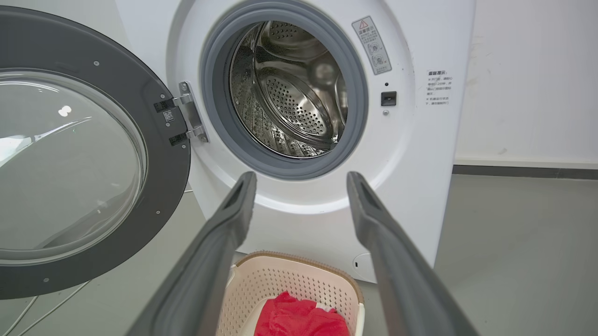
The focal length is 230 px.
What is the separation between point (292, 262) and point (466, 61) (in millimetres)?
500

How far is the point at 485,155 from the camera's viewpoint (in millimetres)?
870

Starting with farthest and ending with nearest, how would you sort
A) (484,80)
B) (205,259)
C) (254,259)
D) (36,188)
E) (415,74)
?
(484,80) > (254,259) > (36,188) > (415,74) > (205,259)

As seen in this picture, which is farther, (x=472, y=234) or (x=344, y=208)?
(x=472, y=234)

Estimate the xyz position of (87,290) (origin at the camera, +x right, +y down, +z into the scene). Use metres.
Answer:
(-0.703, 0.425, 0.741)

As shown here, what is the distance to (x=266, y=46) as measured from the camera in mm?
788

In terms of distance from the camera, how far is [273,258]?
21.88 inches

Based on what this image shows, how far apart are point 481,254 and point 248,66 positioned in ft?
2.99

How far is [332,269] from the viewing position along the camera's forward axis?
49.2 centimetres

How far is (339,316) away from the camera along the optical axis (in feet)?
1.66

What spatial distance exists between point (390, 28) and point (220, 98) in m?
0.36

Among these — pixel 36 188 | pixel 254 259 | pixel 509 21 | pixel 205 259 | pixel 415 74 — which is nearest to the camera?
pixel 205 259

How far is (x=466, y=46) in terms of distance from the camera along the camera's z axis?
0.28 metres

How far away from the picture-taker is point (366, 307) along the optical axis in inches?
21.94

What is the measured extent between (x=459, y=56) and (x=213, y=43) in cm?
40.0

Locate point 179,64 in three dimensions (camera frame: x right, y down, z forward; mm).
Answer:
(-247, -212, 482)

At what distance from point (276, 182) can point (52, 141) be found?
0.40 metres

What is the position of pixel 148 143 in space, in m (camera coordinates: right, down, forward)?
(-0.293, -0.043, 0.453)

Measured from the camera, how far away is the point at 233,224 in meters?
0.09

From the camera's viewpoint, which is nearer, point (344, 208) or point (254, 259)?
point (344, 208)

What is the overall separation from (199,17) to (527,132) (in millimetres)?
1078

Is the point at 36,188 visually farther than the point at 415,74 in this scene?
Yes

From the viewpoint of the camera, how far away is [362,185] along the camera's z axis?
0.323ft
